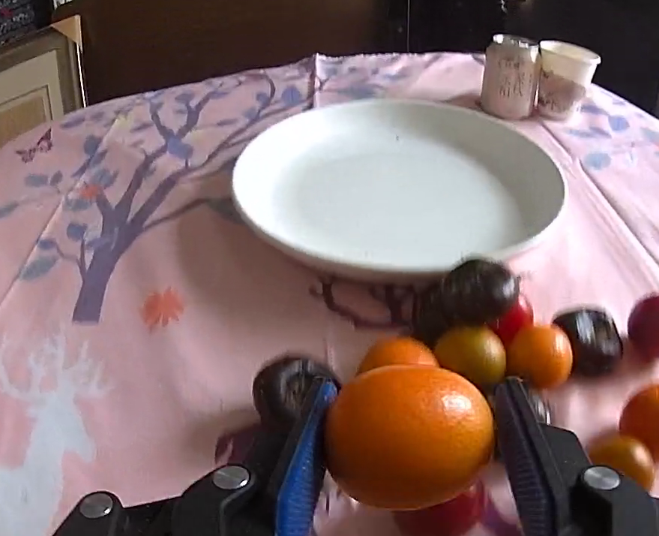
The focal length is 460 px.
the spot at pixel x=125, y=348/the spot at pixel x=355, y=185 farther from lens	the spot at pixel x=355, y=185
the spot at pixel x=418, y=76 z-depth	58.2 cm
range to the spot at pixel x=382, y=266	25.2 cm
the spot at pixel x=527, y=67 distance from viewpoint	44.1 cm
